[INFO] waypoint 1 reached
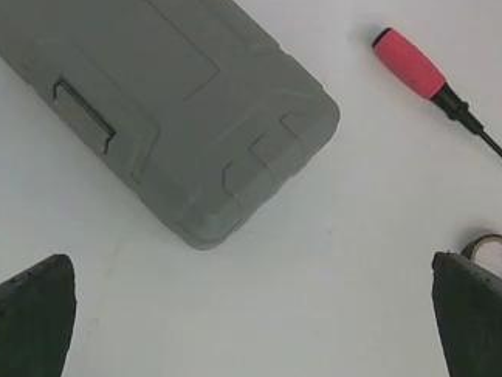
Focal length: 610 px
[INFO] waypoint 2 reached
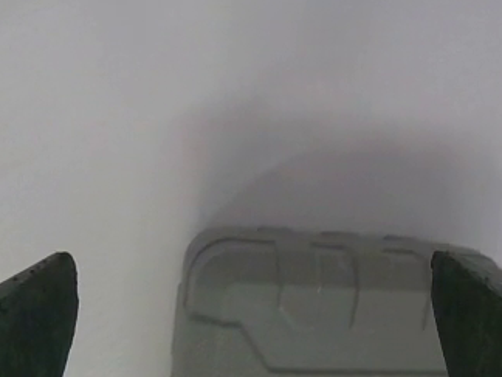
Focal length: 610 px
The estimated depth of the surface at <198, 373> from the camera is 19.2 cm.
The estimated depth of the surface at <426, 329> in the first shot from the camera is 36.4 cm.
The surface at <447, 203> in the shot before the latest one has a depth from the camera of 39.7 cm.
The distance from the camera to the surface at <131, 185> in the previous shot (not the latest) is 33.5 cm.
